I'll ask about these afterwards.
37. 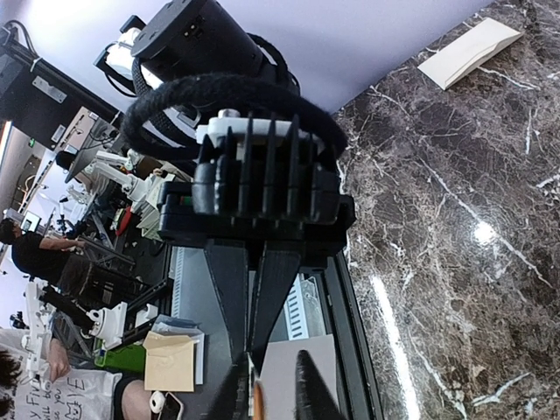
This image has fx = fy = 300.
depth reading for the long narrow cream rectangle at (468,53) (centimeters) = 44
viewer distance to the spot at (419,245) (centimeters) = 38
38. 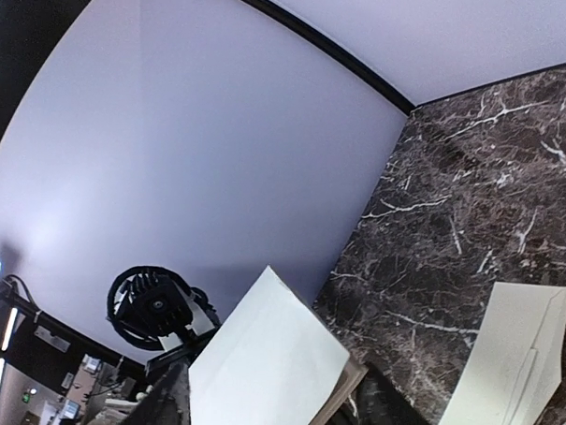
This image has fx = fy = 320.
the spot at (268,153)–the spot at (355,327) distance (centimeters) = 46
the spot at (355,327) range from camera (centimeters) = 60
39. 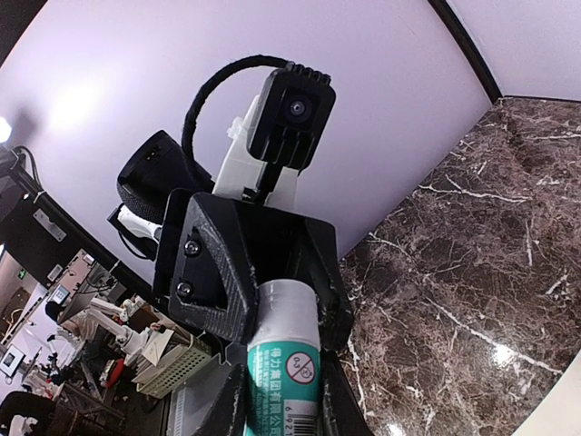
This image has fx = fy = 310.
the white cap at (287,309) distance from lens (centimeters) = 9
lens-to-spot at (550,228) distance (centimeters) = 34
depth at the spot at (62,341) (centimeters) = 274
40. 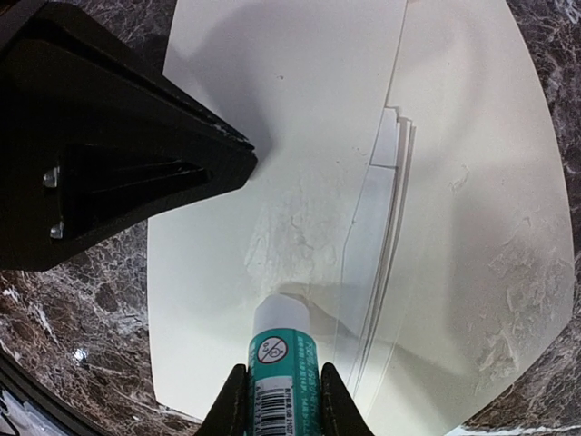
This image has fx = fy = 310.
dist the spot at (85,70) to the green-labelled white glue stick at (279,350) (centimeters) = 9
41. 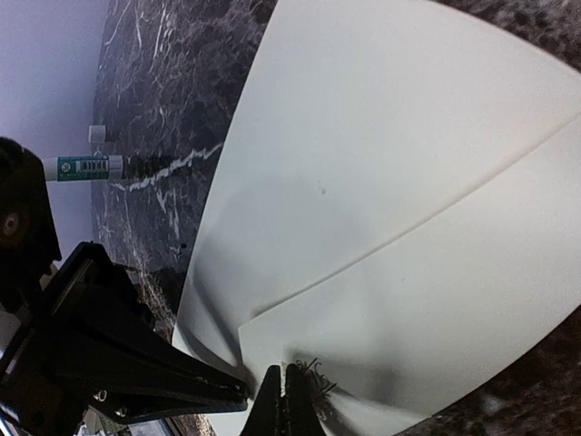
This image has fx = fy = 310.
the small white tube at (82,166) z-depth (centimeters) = 24
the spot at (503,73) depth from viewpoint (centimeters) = 4
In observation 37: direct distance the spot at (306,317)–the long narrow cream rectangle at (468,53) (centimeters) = 57
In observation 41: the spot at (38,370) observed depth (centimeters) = 8
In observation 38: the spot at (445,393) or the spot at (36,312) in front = spot at (445,393)
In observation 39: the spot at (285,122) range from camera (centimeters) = 16
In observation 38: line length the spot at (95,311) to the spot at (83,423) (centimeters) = 53
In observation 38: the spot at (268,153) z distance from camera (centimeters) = 79
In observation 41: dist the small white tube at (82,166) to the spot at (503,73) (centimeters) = 30
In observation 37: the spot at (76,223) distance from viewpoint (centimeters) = 307
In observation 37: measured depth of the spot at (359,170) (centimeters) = 52
